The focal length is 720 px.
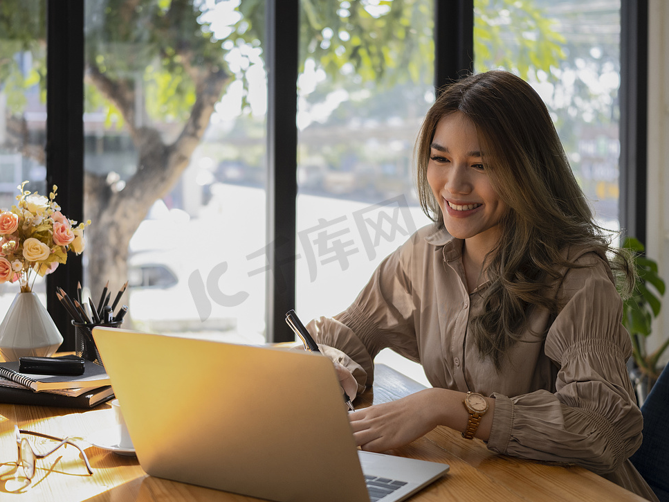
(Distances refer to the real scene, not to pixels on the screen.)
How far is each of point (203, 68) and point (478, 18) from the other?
3.58 feet

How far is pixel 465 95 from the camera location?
4.81 feet

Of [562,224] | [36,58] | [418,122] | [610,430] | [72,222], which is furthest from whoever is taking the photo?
[418,122]

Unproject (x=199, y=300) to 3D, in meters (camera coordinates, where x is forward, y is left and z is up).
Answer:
(2.55, 0.48, -0.18)

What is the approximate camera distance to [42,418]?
4.18ft

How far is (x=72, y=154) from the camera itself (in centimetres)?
236

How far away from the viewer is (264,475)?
90 centimetres

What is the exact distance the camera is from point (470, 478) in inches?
39.9

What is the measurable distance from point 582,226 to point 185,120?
151 centimetres

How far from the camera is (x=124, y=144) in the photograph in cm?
243

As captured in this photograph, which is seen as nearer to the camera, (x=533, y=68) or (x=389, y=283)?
(x=389, y=283)

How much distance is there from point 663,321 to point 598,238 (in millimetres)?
1812

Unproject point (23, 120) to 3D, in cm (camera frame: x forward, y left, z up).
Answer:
(234, 103, 43)

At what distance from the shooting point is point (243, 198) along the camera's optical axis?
258 centimetres

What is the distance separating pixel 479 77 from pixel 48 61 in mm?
1507

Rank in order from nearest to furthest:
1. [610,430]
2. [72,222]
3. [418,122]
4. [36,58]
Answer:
[610,430] → [72,222] → [36,58] → [418,122]

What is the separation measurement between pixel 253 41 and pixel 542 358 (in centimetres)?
162

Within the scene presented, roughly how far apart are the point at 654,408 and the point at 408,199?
4.69ft

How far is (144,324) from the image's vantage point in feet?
8.19

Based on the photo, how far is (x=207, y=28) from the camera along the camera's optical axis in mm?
2488

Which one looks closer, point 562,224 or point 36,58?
point 562,224

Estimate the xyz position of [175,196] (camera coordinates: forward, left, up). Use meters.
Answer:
(2.50, 0.56, 0.19)
